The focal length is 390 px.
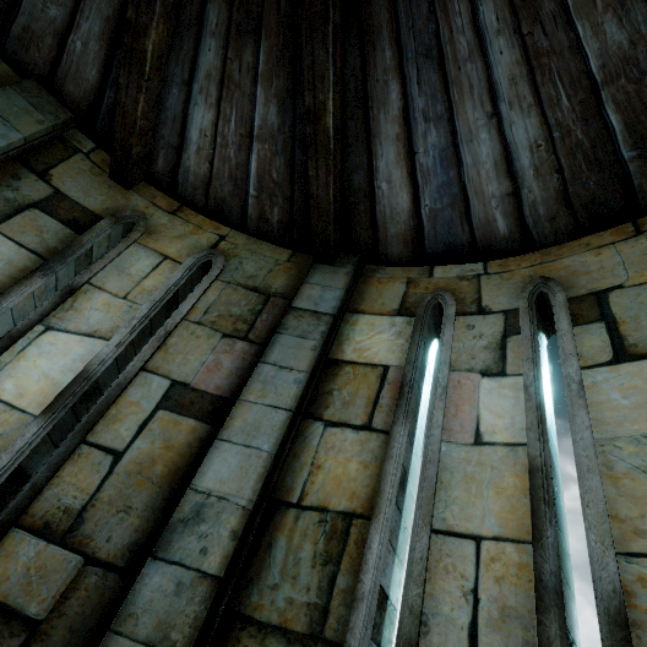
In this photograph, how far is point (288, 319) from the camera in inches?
148

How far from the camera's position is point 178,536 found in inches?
96.9

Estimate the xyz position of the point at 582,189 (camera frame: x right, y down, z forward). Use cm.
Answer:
(222, -115, 321)

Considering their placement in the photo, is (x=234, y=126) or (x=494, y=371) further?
(x=234, y=126)

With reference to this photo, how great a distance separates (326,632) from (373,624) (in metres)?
0.25

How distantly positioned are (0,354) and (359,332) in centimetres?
286

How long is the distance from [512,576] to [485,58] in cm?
339

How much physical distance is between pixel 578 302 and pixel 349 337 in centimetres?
194

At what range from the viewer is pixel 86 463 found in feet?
9.34

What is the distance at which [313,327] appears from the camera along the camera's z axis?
365 cm

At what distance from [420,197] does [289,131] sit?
4.58 feet

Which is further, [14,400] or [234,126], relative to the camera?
[234,126]

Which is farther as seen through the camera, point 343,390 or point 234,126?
point 234,126

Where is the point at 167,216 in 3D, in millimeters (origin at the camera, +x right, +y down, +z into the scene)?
(-1767, -1228, 4562)

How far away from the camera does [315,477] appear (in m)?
2.77

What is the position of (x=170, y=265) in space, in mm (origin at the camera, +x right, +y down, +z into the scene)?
(-1576, -611, 4175)

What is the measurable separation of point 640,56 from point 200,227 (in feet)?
13.9

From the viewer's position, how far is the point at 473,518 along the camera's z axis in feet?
7.43

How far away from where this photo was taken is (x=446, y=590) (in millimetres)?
2067

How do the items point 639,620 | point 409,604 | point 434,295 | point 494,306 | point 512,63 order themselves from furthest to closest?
point 434,295, point 494,306, point 512,63, point 409,604, point 639,620

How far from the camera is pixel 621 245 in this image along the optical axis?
3136mm

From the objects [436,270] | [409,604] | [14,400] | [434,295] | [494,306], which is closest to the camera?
[409,604]

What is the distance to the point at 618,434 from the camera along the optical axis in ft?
7.16
